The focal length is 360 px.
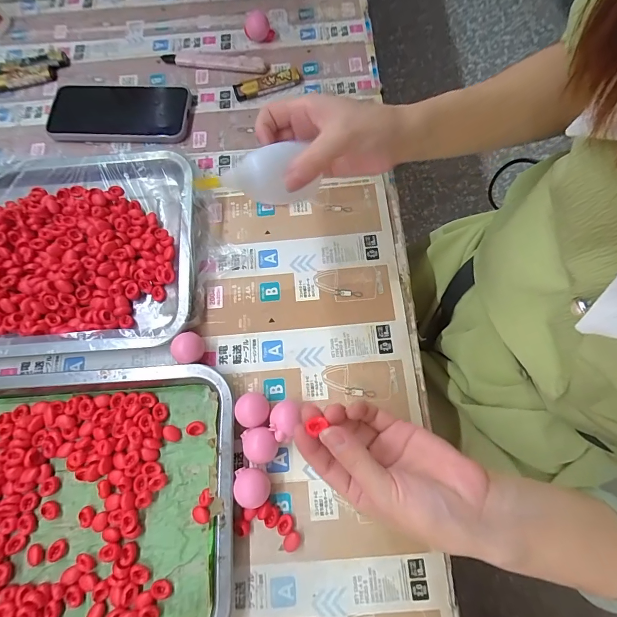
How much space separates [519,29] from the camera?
1.468 m

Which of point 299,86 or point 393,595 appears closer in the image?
point 393,595

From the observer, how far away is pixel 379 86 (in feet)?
1.402

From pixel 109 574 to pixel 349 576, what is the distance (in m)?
0.192

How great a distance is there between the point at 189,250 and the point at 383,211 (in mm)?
203

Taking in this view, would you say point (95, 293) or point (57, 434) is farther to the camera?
point (95, 293)

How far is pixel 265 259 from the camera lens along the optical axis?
1.198ft

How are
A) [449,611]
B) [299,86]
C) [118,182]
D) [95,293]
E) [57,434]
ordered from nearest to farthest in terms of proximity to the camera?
1. [449,611]
2. [57,434]
3. [95,293]
4. [118,182]
5. [299,86]

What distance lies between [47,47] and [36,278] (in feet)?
1.163

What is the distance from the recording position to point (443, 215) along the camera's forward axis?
121.6cm

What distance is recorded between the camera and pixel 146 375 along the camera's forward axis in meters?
0.315

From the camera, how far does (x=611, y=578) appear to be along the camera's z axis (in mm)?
201

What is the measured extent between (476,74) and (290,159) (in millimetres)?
1578

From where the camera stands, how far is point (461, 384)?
362mm

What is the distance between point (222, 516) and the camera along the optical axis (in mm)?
278

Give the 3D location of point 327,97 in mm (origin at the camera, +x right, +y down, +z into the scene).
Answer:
(14, -153, 258)

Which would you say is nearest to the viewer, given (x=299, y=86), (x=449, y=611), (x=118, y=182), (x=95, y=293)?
(x=449, y=611)

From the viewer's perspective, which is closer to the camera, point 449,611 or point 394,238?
point 449,611

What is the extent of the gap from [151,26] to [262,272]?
1.297ft

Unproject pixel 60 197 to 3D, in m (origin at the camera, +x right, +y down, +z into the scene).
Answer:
(-0.266, -0.119, 0.381)

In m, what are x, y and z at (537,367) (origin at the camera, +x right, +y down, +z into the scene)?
(0.184, 0.047, 0.285)

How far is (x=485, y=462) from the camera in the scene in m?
0.373

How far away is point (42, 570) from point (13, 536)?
0.037 metres
